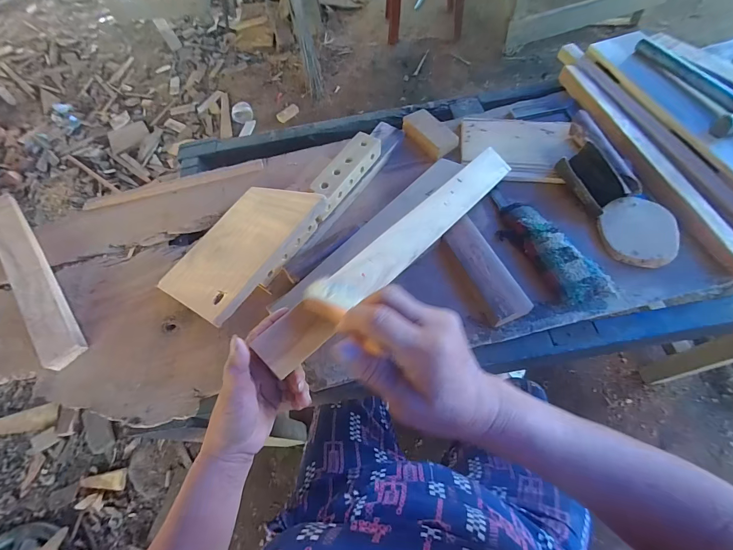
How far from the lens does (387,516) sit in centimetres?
29.6

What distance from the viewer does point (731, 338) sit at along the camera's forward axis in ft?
2.394

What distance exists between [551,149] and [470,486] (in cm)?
49.9

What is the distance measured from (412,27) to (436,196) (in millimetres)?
2238

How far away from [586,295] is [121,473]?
4.479ft

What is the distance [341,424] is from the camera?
52.2 cm

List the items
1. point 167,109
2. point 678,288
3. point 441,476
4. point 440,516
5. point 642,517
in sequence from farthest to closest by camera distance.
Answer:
point 167,109
point 678,288
point 441,476
point 440,516
point 642,517

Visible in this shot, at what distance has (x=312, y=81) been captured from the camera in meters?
1.846

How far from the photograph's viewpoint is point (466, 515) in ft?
0.998

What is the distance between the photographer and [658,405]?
3.238 feet

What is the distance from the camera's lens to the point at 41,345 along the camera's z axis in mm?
450

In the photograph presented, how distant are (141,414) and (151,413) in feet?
0.038

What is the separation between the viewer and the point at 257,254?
422 mm

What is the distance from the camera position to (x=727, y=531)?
0.653 feet

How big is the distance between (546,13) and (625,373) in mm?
1938

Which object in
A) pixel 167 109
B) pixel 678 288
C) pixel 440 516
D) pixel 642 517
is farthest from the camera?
pixel 167 109

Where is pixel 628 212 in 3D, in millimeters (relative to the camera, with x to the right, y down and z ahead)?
(370, -88, 474)

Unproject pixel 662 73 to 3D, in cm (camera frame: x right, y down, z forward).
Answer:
(50.7, -34.5, 57.3)

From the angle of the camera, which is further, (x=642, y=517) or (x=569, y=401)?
(x=569, y=401)

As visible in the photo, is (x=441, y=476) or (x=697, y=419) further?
(x=697, y=419)

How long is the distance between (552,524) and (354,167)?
530 mm

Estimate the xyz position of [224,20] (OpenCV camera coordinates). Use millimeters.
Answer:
(-952, -1704, 2245)

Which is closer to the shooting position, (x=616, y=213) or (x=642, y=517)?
(x=642, y=517)
